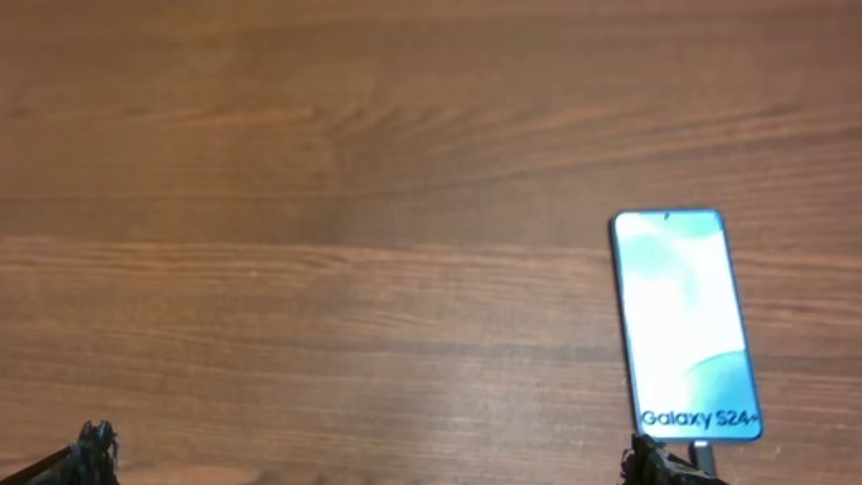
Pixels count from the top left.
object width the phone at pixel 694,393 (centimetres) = 7.5
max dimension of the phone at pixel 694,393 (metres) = 0.156
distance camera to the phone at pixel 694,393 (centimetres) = 34.1
